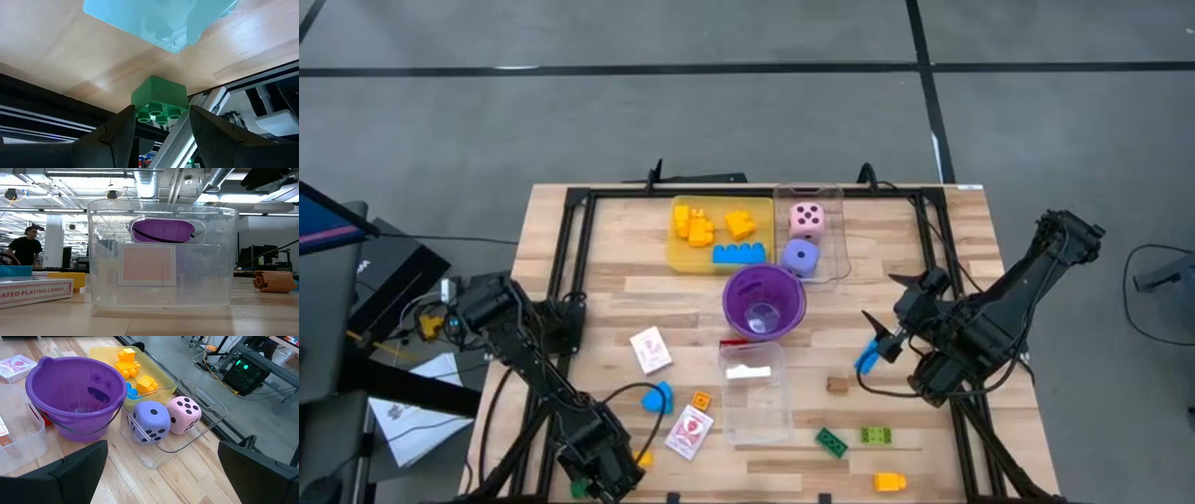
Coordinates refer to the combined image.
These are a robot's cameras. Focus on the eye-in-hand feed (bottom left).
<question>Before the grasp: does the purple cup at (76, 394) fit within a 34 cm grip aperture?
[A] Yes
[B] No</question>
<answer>[A]</answer>
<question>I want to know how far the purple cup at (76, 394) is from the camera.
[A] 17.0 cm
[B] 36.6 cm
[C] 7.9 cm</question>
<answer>[B]</answer>
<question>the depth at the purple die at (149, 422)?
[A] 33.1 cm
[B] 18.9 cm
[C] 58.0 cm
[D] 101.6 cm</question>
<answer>[A]</answer>
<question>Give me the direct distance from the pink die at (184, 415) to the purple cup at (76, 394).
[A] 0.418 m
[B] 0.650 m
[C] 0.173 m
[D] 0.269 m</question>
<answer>[D]</answer>
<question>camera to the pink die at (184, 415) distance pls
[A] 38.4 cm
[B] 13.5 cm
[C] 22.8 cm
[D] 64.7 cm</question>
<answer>[A]</answer>
